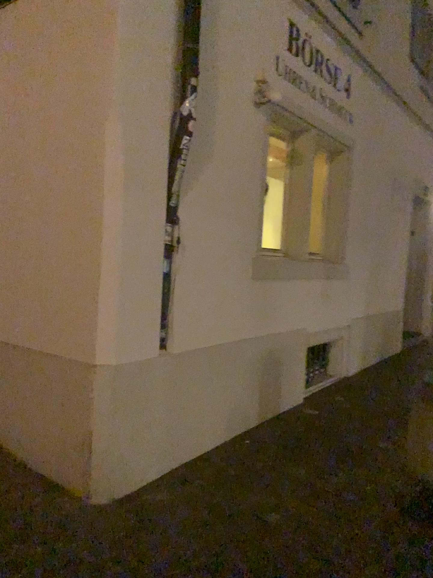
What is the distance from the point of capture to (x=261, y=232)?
4.68 meters

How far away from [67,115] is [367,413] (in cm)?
355

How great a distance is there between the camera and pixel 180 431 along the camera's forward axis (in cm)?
318

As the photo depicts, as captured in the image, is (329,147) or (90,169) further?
(329,147)

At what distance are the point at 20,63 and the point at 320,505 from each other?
3.28 metres

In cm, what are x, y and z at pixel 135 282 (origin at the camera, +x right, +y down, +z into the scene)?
(-46, 0, 274)

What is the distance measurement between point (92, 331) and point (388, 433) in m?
2.70

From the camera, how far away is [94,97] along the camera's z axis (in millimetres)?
2623

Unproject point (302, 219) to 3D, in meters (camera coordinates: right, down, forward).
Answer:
(0.82, -0.60, 4.55)

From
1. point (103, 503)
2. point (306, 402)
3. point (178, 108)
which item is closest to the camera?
point (103, 503)

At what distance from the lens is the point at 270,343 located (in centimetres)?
411

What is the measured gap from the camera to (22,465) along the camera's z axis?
9.73 feet

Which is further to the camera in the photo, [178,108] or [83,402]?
[178,108]

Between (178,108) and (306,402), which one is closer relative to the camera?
(178,108)

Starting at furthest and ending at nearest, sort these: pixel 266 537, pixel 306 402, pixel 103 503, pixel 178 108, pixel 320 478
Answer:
1. pixel 306 402
2. pixel 320 478
3. pixel 178 108
4. pixel 103 503
5. pixel 266 537

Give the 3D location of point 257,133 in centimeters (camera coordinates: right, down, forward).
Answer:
(32, -115, 371)

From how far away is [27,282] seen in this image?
303 cm

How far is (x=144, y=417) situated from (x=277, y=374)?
5.52ft

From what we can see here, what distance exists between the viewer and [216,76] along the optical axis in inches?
127

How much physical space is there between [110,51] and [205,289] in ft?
5.10

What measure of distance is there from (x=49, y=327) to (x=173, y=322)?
0.75 meters

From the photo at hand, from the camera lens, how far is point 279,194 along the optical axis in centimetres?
468

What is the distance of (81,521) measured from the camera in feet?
8.07
